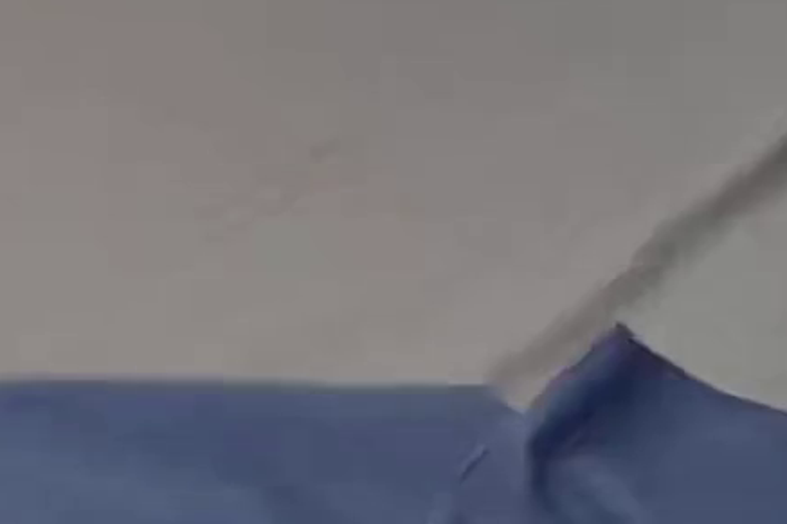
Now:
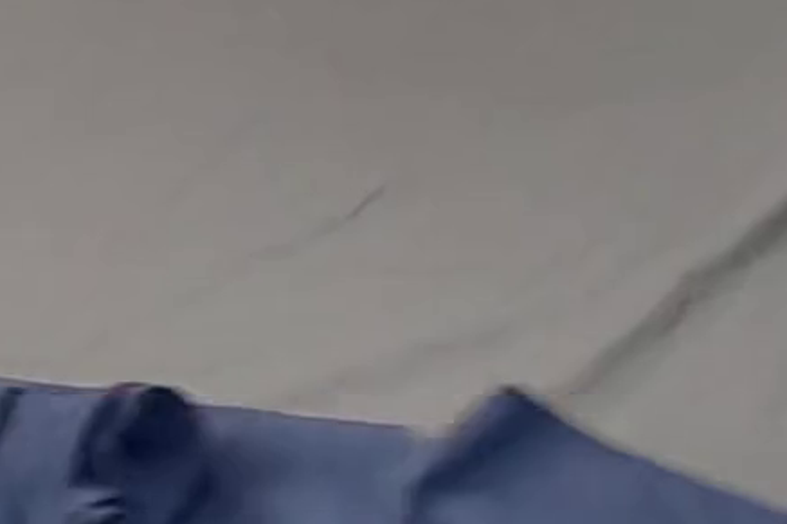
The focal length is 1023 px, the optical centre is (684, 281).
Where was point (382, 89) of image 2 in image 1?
[337, 41]
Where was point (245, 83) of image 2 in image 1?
[191, 38]
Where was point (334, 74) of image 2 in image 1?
[285, 28]
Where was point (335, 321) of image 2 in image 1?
[287, 281]
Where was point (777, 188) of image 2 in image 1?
[761, 138]
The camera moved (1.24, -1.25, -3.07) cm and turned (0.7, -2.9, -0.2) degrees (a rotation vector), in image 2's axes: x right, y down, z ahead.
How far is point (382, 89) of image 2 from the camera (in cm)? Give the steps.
Same point in image 1: (337, 41)
Lens distortion: too large to triangulate
Depth ~ 54.1 cm
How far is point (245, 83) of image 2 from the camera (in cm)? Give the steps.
Same point in image 1: (191, 38)
Lens distortion: too large to triangulate
Depth ~ 56.5 cm
